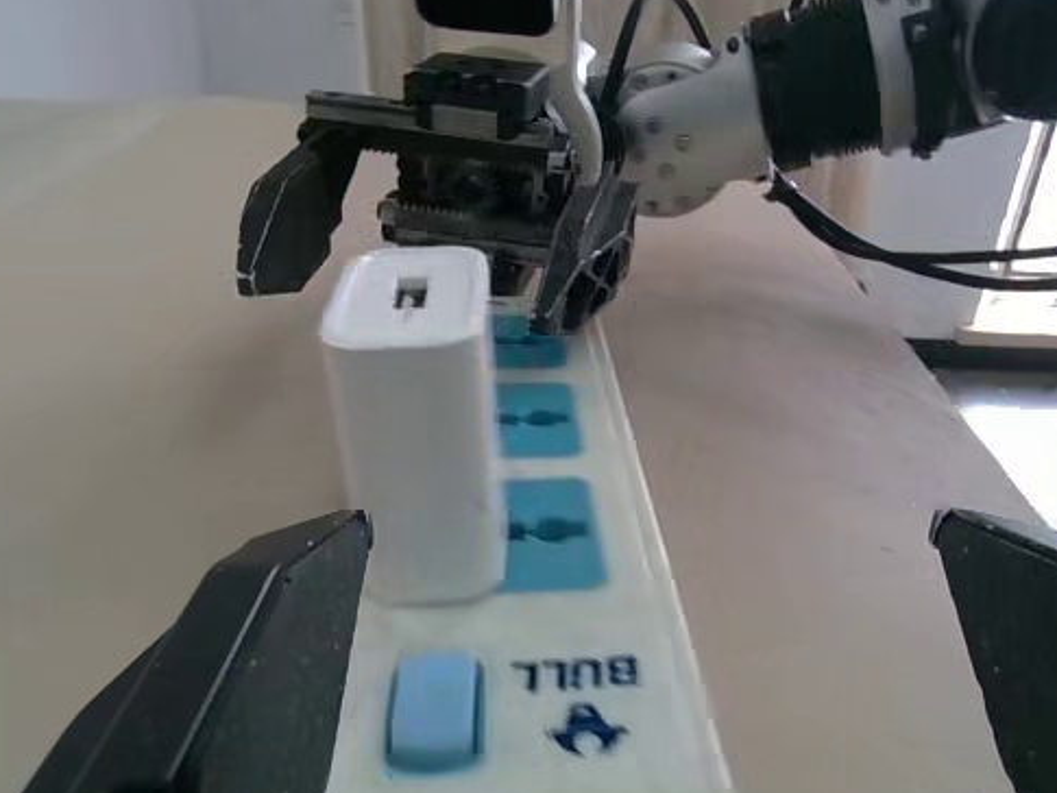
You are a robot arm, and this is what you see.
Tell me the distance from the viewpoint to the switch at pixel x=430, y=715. Around 12 cm.
